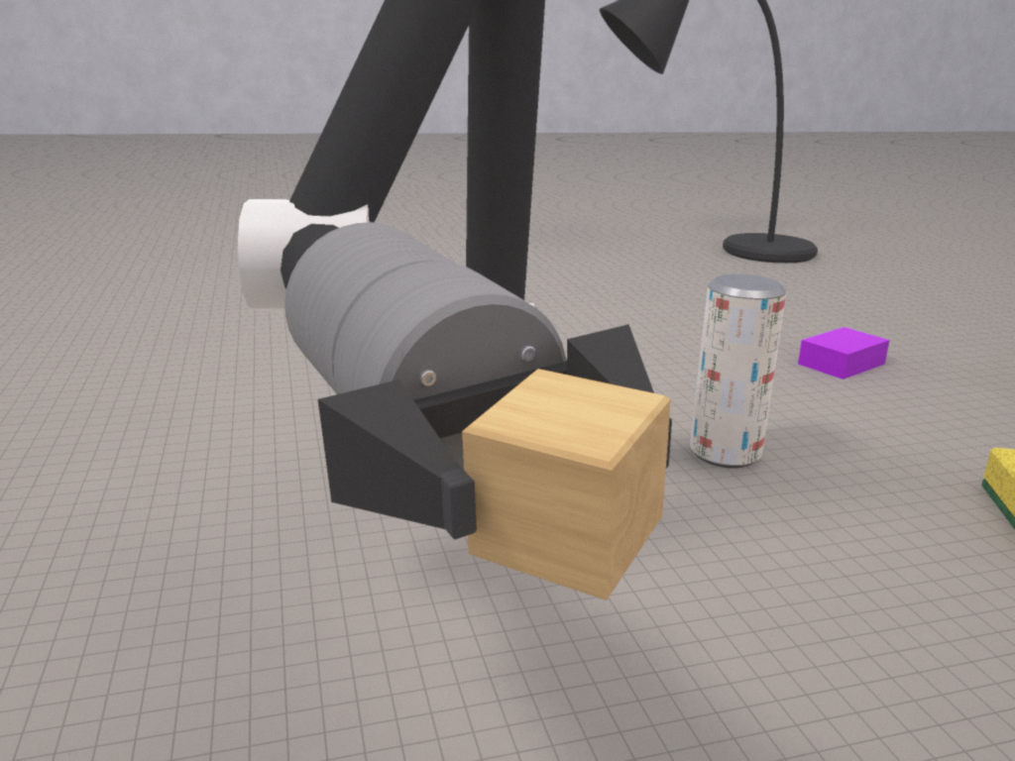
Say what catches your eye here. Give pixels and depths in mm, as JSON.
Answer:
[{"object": "block", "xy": [843, 352], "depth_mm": 781}, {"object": "cube", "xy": [568, 479], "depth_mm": 194}]

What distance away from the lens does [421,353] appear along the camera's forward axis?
243 mm

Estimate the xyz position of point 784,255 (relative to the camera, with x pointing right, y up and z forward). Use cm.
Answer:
(40.0, 18.1, 120.9)

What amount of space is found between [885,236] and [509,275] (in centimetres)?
110.6

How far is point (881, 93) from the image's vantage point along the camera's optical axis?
10.958 feet

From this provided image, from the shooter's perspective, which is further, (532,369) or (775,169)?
(775,169)

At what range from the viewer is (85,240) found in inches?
49.49

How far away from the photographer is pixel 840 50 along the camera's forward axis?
10.581 ft

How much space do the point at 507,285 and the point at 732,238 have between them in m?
0.840

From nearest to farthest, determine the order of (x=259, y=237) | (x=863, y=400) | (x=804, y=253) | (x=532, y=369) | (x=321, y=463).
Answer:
(x=532, y=369) < (x=259, y=237) < (x=321, y=463) < (x=863, y=400) < (x=804, y=253)

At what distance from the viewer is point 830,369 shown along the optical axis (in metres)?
0.794

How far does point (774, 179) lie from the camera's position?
1235mm

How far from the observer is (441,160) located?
7.351 ft

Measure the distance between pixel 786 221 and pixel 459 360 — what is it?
4.615 ft

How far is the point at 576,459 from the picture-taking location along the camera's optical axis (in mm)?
191

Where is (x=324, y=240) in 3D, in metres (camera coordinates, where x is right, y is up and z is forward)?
(-0.070, 0.054, 0.320)

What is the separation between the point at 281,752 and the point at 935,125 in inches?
150.17

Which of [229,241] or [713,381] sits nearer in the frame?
[713,381]
